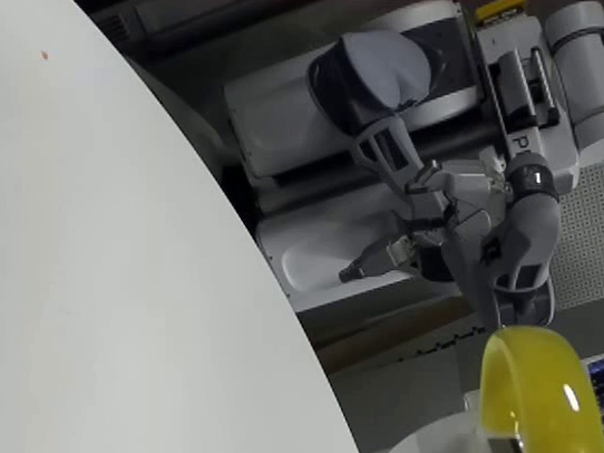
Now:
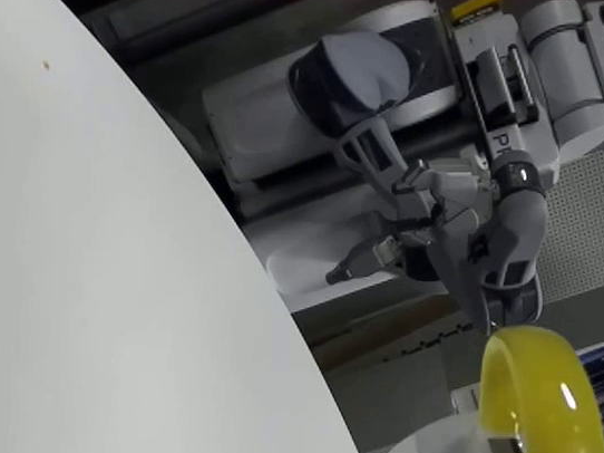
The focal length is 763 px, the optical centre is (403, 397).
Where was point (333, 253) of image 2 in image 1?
[348, 251]
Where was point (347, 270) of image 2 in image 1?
[360, 269]
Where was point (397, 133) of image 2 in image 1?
[415, 133]
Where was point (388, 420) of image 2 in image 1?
[394, 421]
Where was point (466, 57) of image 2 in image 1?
[488, 58]
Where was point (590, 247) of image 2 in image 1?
out of view
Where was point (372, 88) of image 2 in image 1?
[392, 87]
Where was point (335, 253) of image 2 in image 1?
[350, 251]
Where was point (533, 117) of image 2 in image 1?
[553, 120]
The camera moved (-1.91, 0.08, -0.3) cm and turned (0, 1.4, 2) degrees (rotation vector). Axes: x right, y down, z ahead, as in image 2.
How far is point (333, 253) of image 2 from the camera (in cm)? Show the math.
Match in image 1: (348, 251)
Lens distortion: small
With the camera's turn undone = (348, 251) rotated by (0, -1.4, -2) degrees = (324, 253)
Parallax in x = 324 − 333 = -9 px, too small to triangulate
Depth by eye ≈ 184.4 cm
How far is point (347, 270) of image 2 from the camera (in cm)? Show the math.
Match in image 1: (360, 269)
Lens distortion: small
With the camera's turn undone = (360, 269) rotated by (0, -1.4, -2) degrees = (337, 271)
Parallax in x = 337 − 347 = -10 px
Pixels from centre = 337 − 403 = -66 px
Depth = (focal length × move right − pixels from centre × move ahead) ÷ parallax = (763 × (-1.91) − (-66) × (-0.3)) ÷ (-10) = (-1457.33 − 19.8) ÷ (-10) = -1477.13 ÷ (-10) = 147.7 cm
